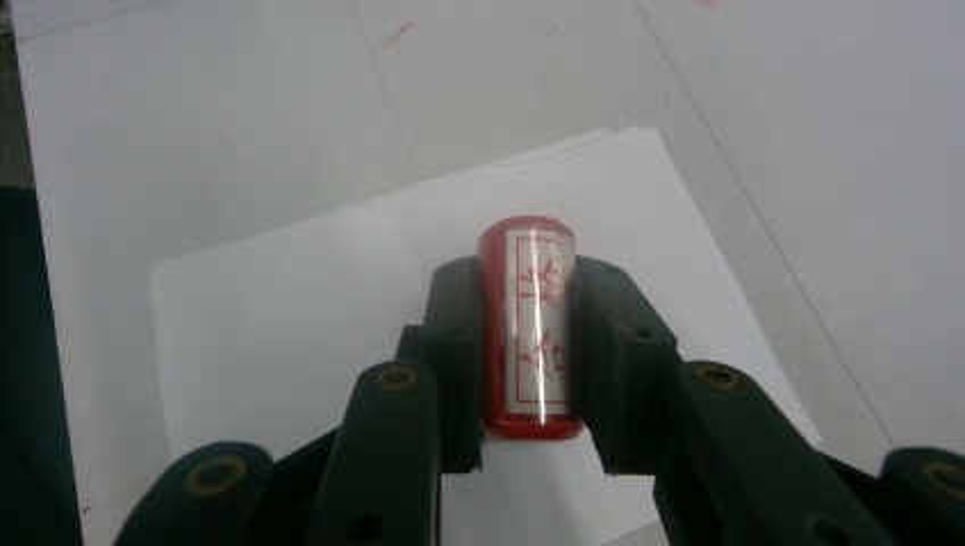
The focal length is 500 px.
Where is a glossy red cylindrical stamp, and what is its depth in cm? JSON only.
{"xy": [526, 255], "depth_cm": 9.6}
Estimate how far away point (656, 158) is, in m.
0.150
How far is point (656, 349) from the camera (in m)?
0.073
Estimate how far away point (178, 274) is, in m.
0.136
